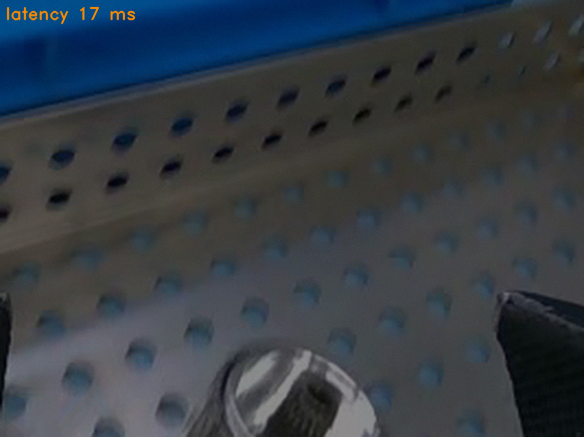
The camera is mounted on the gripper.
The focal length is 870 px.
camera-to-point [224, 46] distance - 19 centimetres
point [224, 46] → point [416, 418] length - 9 centimetres
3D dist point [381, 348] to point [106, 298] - 6 centimetres
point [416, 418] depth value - 19 centimetres
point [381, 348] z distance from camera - 20 centimetres
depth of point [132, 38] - 18 centimetres
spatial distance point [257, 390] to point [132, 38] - 8 centimetres
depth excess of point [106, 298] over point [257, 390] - 3 centimetres
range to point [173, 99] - 19 centimetres
